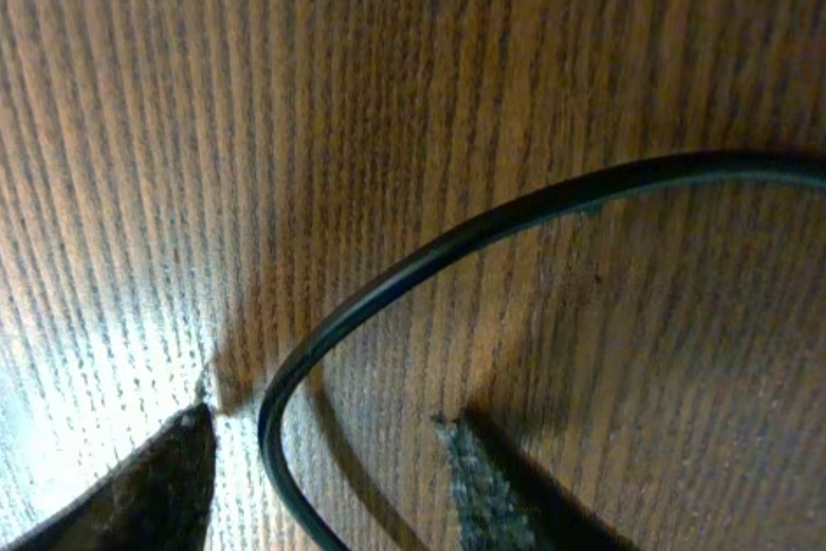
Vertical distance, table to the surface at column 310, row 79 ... 0.0 cm.
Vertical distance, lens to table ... 7.5 cm.
